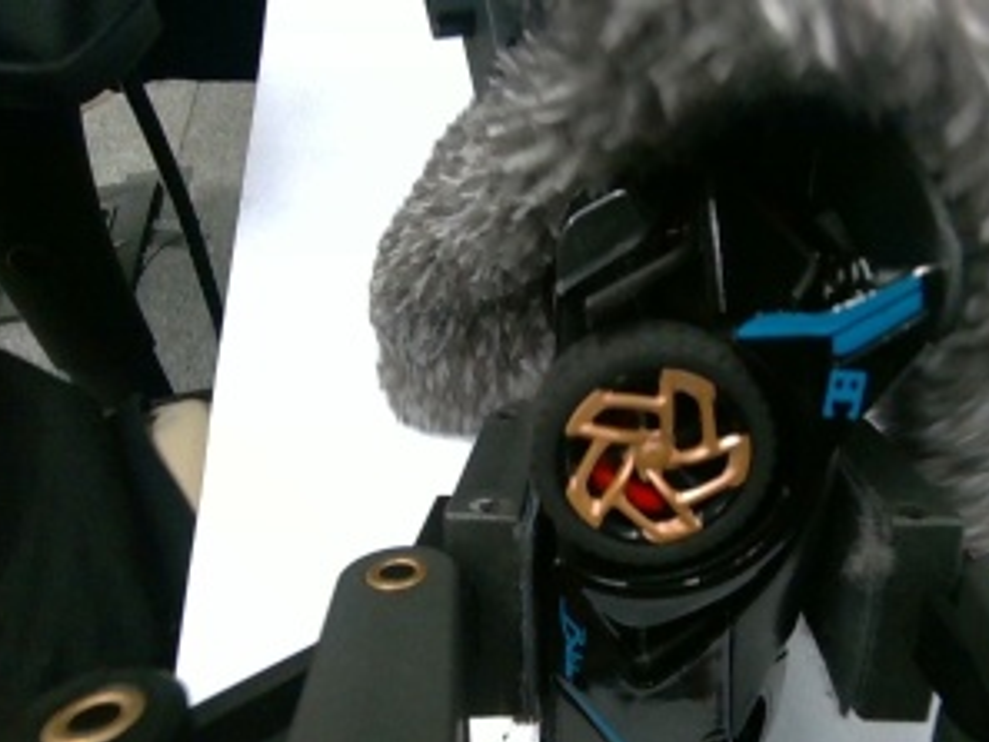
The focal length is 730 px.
The real width of the black wheel @ <654, 424> is roughly 25 millimeters.
The range from the camera to the black wheel @ <654, 424> is 75 millimeters.
